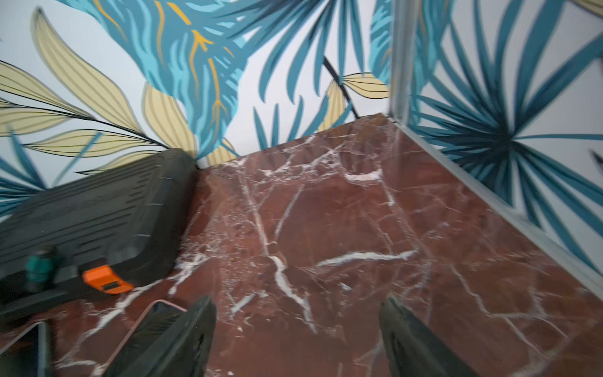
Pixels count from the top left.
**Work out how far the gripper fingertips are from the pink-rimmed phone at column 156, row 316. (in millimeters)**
Approx. 296 mm

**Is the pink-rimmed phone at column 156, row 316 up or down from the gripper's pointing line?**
Down

